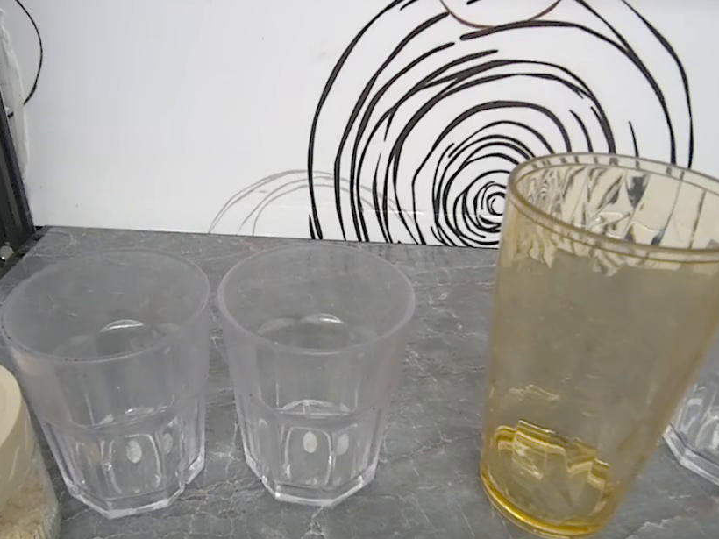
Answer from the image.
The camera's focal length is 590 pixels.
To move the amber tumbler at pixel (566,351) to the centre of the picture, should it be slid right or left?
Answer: left
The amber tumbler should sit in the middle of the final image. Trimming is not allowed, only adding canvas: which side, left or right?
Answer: right
